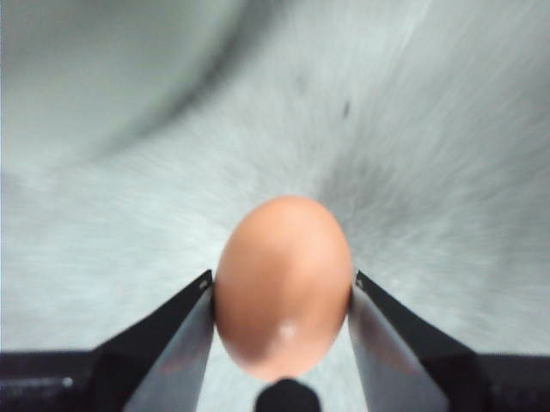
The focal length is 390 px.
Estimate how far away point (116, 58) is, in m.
0.171
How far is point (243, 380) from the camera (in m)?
0.198
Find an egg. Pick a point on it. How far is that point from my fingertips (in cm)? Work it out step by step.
Where the fingertips would meet: pixel (281, 279), depth ≈ 13.4 cm
Egg: pixel (284, 279), depth ≈ 10.3 cm
Ahead = object depth - fingertip depth = 10.3 - 13.4 = -3.1 cm
Right of the fingertips ≈ 0.1 cm
Down from the fingertips ≈ -0.6 cm
Total distance = √(ahead² + right² + down²) = √((-3.1)² + 0.1² + (-0.6)²) = 3.2 cm
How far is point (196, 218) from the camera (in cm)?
19.7
